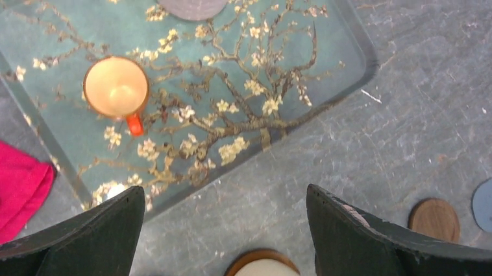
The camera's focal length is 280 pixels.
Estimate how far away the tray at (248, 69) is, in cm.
35.5
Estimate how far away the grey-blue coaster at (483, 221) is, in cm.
45.1
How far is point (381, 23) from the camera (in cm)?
43.4
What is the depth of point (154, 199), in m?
0.34
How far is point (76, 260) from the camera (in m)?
0.08
